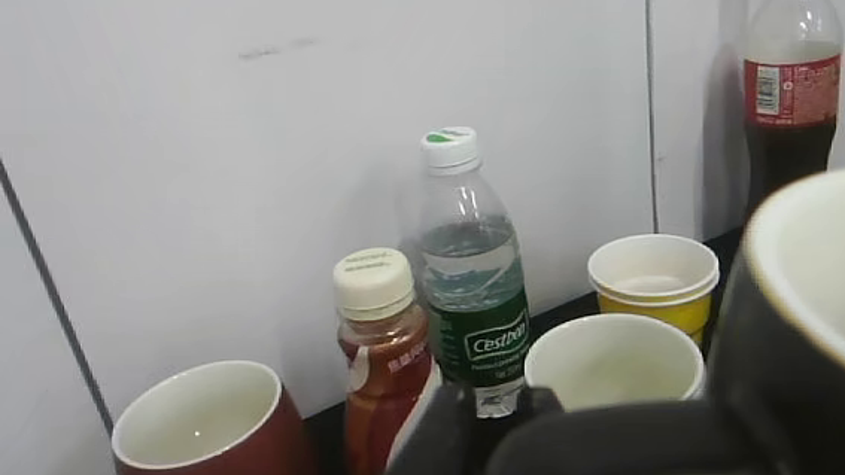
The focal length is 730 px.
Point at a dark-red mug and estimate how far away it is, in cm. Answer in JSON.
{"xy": [210, 471], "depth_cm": 31.1}
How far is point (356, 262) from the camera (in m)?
0.288
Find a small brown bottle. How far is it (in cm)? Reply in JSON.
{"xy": [383, 361], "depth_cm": 28.5}
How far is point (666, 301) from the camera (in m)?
0.384
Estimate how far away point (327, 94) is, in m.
0.408
